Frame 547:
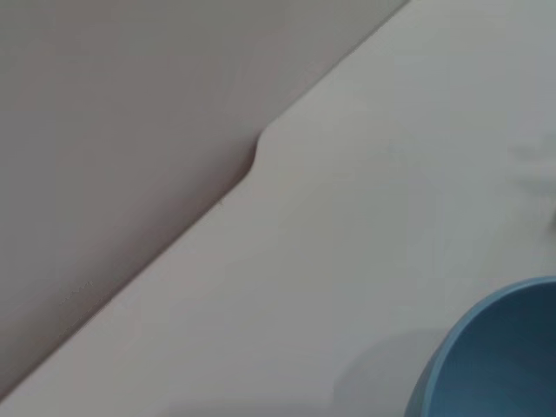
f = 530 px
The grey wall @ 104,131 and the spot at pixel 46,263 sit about 8.8 centimetres from each other.
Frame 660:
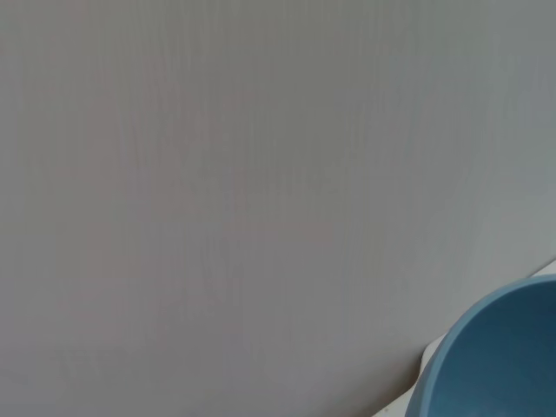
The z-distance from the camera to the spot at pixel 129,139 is 22.8 centimetres.
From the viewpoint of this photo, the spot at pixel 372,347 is 41.0 centimetres away.
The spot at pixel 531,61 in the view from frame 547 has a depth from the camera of 48.1 centimetres.
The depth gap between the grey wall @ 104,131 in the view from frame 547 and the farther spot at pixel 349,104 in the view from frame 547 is 15.1 centimetres.
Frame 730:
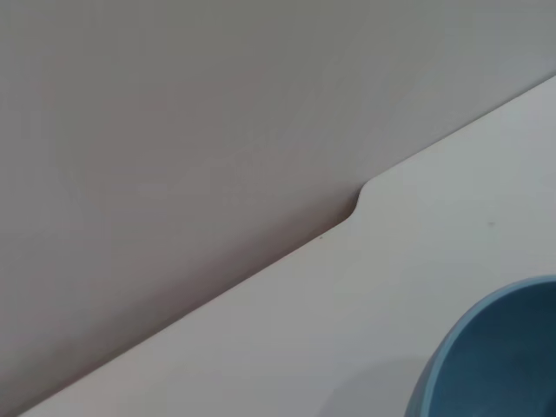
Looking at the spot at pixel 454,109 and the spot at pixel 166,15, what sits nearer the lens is the spot at pixel 166,15.
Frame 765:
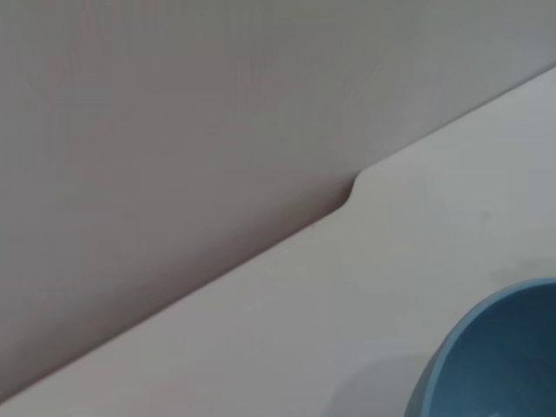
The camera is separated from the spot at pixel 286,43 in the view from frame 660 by 25.8 centimetres.
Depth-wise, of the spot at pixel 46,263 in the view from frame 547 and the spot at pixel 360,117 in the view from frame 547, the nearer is the spot at pixel 46,263 in the view from frame 547.
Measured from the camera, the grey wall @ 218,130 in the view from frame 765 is 32.2 centimetres away.
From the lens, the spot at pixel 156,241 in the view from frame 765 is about 33.8 centimetres away.
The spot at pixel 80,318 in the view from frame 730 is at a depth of 32.0 centimetres.
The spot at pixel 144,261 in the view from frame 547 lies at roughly 39.6 centimetres from the camera.
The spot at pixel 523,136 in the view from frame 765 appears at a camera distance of 51.3 centimetres.
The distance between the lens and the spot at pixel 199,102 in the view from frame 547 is 36.8 centimetres.
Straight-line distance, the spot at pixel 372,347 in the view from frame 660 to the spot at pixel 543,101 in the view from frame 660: 24.1 centimetres.
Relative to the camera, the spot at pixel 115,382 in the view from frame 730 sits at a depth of 31.5 centimetres.
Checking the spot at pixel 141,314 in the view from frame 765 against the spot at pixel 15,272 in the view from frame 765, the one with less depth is the spot at pixel 15,272 in the view from frame 765.
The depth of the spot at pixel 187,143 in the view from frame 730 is 30.2 centimetres.
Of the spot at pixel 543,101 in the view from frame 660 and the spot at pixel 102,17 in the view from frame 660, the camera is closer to the spot at pixel 102,17 in the view from frame 660.
